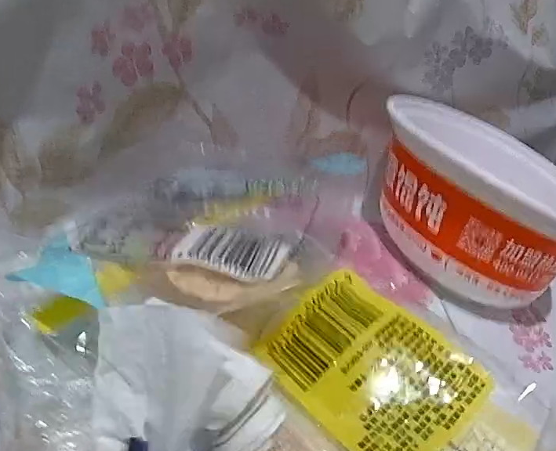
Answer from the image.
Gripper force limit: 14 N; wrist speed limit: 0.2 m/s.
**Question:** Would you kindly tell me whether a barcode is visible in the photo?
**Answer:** Yes, there is.

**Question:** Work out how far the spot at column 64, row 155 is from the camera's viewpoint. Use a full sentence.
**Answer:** Measured from the camera, the spot at column 64, row 155 is 21.1cm away.

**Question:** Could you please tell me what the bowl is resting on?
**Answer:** The bowl is on a floral-patterned cloth.

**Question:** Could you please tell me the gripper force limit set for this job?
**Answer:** The gripper force limit is 14 N.

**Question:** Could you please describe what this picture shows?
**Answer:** A white bowl with a red-orange band, clear plastic packaging with barcode labels, and a crumpled white napkin or cloth lie on a floral-patterned fabric.

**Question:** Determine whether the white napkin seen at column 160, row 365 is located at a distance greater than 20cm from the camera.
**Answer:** No.

